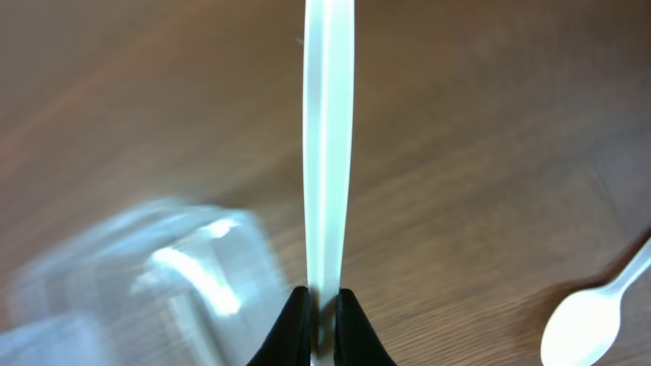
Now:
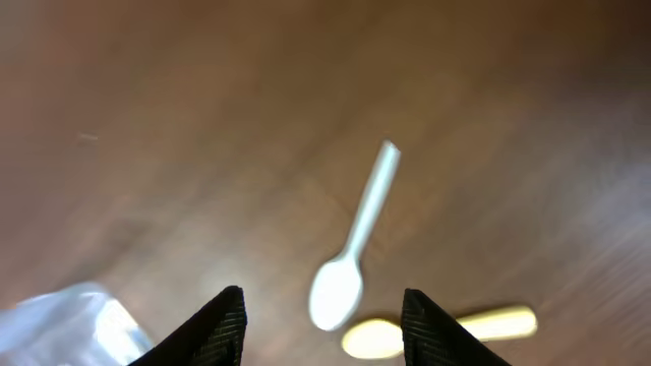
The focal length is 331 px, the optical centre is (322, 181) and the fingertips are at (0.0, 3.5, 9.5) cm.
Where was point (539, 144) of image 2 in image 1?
out of view
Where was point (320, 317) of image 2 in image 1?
[550, 359]
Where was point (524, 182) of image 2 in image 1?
out of view
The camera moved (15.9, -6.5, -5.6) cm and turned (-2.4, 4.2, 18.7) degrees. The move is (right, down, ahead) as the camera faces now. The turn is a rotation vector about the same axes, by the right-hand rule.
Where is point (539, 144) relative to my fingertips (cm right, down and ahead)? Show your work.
In image 1: out of view, so can't triangulate
Depth by eye: about 26.5 cm
Right of the camera: about 17.6 cm
Down from the camera: about -3.0 cm
Offset = (right, down, depth) - fingertips = (17.6, -3.0, 26.5) - (0.0, 3.5, 9.5) = (17.6, -6.5, 17.0) cm
Between the fingers? no
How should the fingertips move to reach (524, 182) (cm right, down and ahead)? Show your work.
In image 1: out of view, so can't triangulate
Depth by eye: about 26.9 cm
Right of the camera: about 16.6 cm
Down from the camera: about 0.1 cm
Offset = (right, down, depth) - fingertips = (16.6, 0.1, 26.9) - (0.0, 3.5, 9.5) = (16.6, -3.4, 17.4) cm
Between the fingers? no
